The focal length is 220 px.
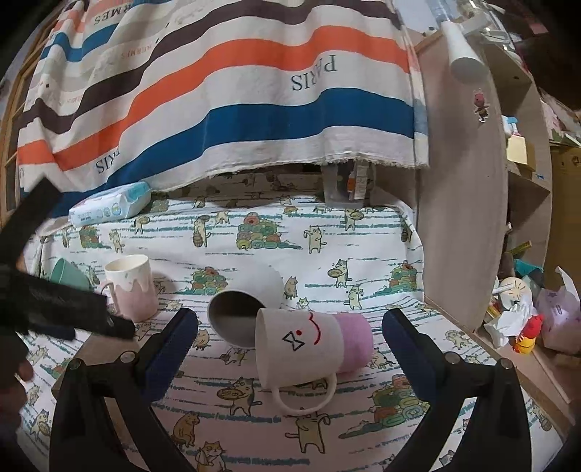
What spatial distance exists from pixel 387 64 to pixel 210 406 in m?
0.525

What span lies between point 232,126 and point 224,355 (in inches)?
12.57

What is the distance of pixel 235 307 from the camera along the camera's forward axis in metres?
0.288

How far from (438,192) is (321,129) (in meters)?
0.222

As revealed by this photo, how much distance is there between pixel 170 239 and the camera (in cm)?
35.5

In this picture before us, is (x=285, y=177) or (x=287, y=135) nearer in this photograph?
(x=287, y=135)

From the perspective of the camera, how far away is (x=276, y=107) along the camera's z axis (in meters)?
0.325

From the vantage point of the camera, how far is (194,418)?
14.0 centimetres

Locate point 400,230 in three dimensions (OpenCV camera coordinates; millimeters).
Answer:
(212, -29, 393)

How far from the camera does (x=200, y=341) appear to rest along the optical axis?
0.257 m

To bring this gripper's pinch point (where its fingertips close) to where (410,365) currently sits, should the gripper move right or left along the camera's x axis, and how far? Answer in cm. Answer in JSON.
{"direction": "right", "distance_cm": 4.8}

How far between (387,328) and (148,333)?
31.0 cm

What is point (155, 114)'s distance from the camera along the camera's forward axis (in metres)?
0.331

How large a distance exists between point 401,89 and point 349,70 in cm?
10.1

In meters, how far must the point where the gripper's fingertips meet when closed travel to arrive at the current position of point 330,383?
0.104

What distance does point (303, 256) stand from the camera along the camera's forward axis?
0.387 metres

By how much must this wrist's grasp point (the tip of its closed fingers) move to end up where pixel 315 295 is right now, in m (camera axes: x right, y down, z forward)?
(0.043, 0.054, 0.263)

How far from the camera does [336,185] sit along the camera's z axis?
14.28 inches

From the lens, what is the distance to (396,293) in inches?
15.87

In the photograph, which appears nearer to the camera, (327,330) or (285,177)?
(327,330)

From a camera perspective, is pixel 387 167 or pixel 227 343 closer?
pixel 227 343

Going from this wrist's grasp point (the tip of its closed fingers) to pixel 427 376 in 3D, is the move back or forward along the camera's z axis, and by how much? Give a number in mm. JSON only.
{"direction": "back", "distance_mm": 70}

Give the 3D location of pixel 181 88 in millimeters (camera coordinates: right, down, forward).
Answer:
(-207, -296, 307)

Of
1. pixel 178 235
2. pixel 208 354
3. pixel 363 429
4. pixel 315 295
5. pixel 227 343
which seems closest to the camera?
pixel 363 429

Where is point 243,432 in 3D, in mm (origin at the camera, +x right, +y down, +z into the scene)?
(-39, 155, 133)

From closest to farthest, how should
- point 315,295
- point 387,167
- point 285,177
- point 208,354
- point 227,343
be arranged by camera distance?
point 208,354
point 227,343
point 315,295
point 387,167
point 285,177
